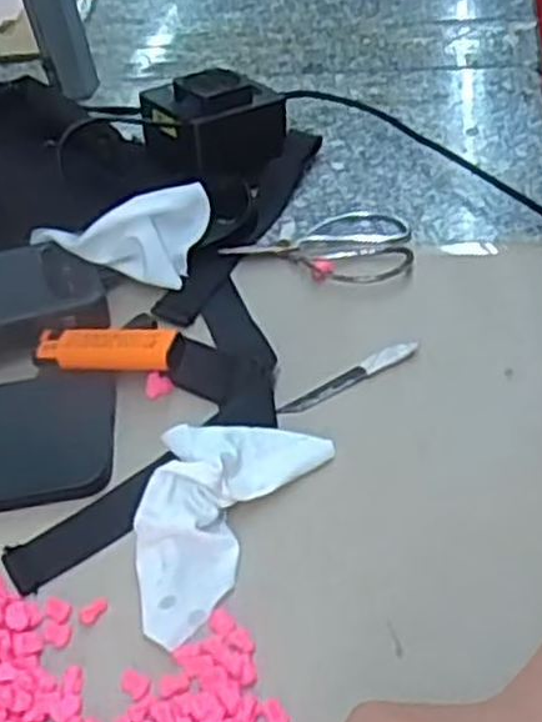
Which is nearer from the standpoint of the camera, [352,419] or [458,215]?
[352,419]

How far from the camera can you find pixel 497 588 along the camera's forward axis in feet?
1.214

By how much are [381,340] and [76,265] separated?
18.6 centimetres

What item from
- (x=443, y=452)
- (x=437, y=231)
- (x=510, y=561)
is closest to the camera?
(x=510, y=561)

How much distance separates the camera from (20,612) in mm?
389

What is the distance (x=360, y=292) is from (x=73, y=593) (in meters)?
0.226

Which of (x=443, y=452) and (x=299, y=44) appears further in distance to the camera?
(x=299, y=44)

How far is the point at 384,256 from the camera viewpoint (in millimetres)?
525

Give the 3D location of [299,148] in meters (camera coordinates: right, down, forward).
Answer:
(0.020, -0.149, 0.615)

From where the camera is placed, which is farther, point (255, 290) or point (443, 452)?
point (255, 290)

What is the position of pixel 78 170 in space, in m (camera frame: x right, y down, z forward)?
(-0.124, -0.124, 0.583)

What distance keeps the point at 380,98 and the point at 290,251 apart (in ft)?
0.684

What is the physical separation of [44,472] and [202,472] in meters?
0.090

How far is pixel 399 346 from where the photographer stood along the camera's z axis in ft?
1.545

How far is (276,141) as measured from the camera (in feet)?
2.029

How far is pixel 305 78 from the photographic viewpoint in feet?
2.366

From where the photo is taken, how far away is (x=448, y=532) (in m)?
0.396

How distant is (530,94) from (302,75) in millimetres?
187

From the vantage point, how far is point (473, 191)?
1.872 ft

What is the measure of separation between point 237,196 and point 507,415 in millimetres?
246

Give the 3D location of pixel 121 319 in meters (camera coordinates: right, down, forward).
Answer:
(-0.090, -0.026, 0.554)

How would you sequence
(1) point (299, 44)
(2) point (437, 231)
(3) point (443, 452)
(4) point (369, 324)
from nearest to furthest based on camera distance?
(3) point (443, 452) → (4) point (369, 324) → (2) point (437, 231) → (1) point (299, 44)

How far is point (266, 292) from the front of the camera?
522 millimetres
